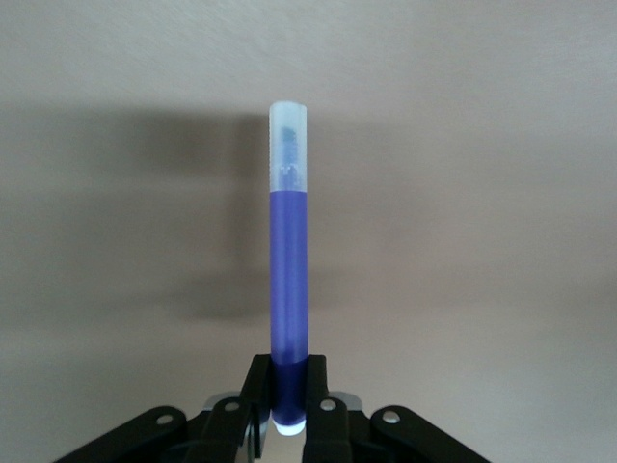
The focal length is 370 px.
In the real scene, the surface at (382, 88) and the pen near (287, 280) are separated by 12.2 centimeters, point to point.
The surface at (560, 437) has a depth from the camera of 37.5 centimeters.
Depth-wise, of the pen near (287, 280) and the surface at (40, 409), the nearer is the pen near (287, 280).
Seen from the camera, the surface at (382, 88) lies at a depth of 20.1 centimeters.
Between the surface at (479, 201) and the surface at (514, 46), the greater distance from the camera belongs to the surface at (479, 201).
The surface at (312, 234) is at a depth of 22.9 centimeters.
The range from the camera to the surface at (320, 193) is 21.9 centimeters.
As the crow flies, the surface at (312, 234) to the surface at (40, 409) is 20.9 centimeters.
